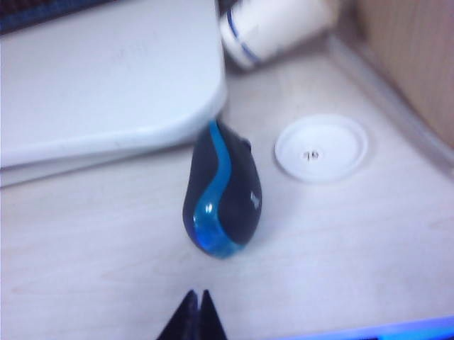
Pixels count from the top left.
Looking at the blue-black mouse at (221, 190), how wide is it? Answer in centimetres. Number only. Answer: 5
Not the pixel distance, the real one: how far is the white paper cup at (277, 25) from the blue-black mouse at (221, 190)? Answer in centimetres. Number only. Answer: 18
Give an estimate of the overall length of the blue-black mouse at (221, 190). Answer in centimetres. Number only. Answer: 8
